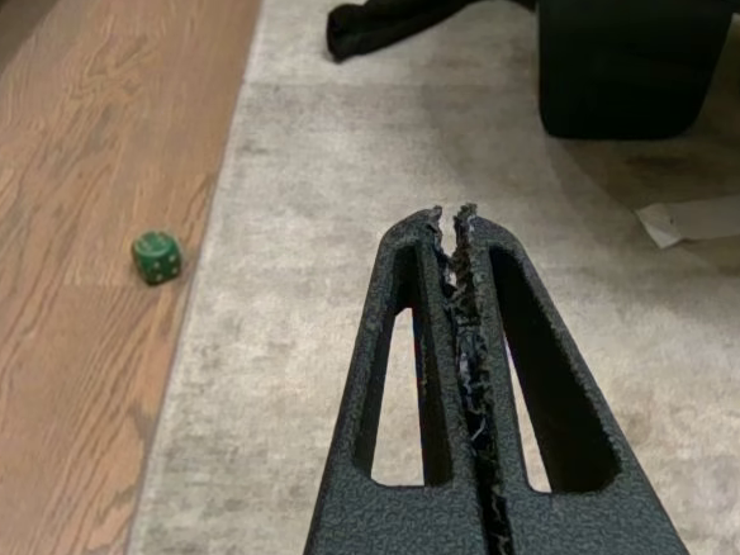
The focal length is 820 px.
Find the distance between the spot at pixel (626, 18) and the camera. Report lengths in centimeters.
Approx. 108.6 centimeters

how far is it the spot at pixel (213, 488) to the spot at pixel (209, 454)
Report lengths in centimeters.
Approx. 4.0 centimeters

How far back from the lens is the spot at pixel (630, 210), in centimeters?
Approx. 113.3 centimeters

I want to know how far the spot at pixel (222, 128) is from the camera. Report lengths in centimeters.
Approx. 126.1 centimeters

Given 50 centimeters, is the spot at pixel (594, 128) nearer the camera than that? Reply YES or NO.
NO

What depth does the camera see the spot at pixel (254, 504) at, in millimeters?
Approx. 807 millimeters

